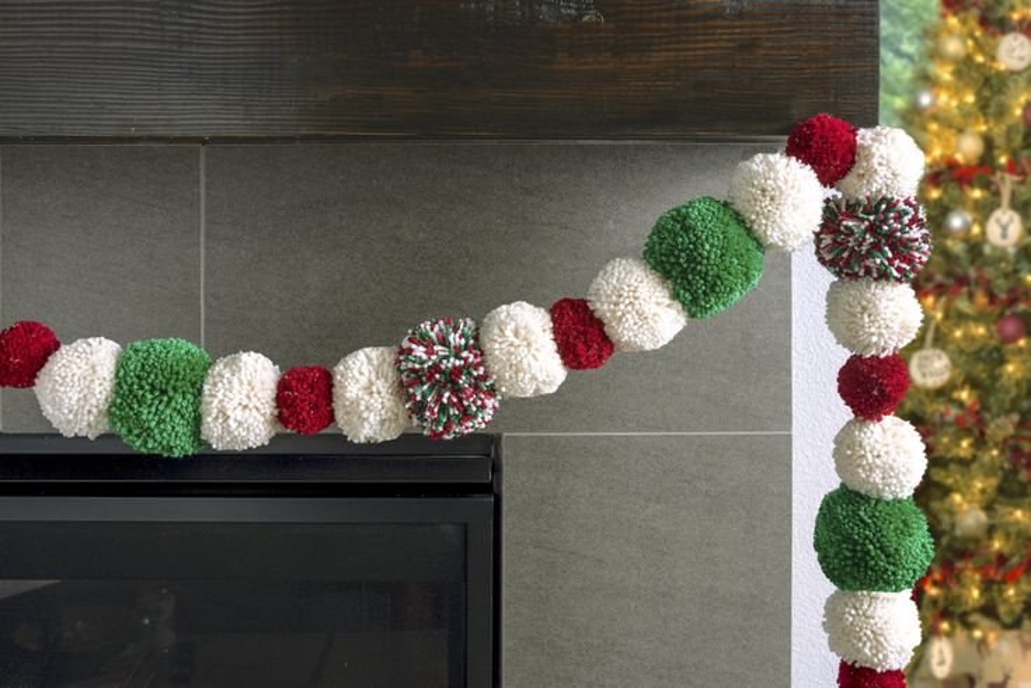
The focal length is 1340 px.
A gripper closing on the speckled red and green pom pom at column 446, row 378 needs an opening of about 9.0 cm.
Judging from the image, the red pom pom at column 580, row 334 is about 5.9 cm long.
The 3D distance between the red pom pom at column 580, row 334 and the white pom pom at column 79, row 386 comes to 38.8 cm.
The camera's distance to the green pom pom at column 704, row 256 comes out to 101.6 cm.
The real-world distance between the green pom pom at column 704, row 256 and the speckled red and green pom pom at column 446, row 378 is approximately 21.7 cm.
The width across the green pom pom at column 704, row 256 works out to 8.7 cm.
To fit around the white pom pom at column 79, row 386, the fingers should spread 7.9 cm.
